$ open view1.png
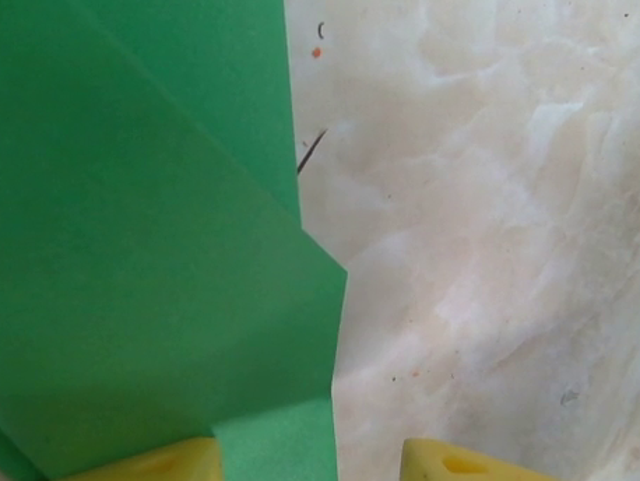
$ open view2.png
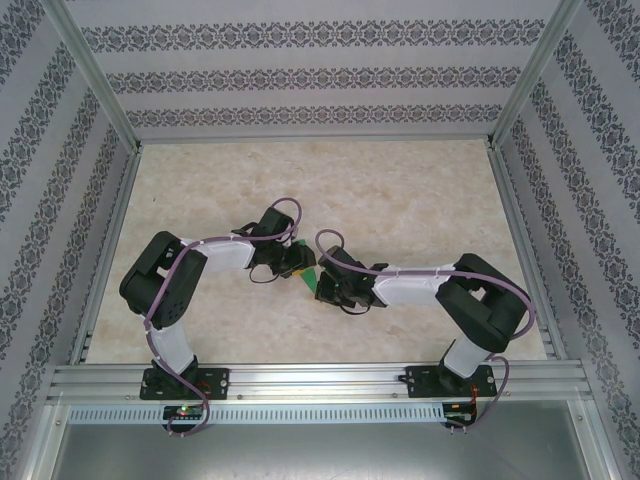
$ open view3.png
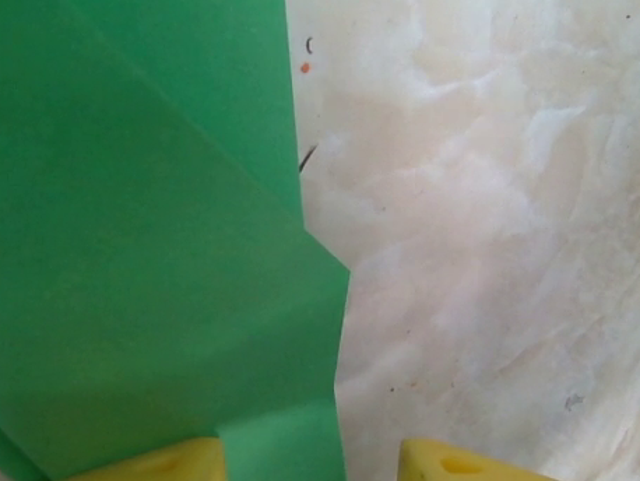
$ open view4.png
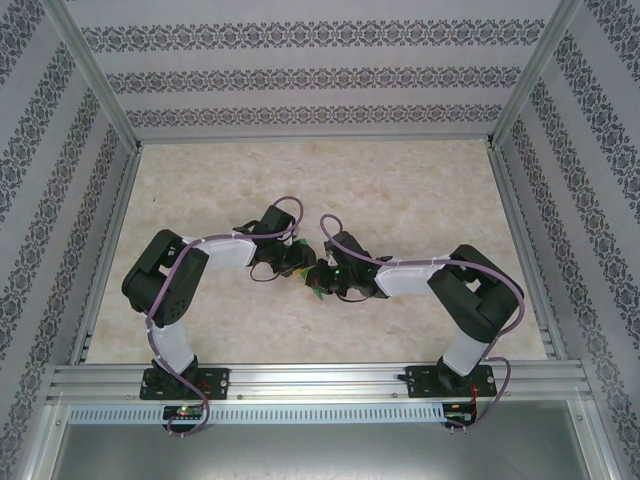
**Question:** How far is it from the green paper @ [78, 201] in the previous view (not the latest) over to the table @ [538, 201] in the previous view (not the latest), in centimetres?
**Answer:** Approximately 11 centimetres

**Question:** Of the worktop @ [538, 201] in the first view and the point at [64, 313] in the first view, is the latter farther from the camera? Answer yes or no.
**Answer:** No

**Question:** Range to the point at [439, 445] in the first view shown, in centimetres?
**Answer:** Approximately 9 centimetres

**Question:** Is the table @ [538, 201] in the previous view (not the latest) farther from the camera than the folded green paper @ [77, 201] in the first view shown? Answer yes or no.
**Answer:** Yes

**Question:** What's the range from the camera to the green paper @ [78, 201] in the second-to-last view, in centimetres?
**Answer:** Approximately 6 centimetres

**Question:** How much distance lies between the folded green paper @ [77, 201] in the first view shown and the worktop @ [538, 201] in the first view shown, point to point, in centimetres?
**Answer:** Approximately 11 centimetres

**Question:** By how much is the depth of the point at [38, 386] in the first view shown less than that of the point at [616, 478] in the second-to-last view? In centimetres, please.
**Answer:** 18 centimetres

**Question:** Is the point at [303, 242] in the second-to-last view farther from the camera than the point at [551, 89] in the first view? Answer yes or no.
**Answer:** No

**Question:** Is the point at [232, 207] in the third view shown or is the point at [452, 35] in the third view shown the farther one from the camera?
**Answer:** The point at [452, 35] in the third view shown

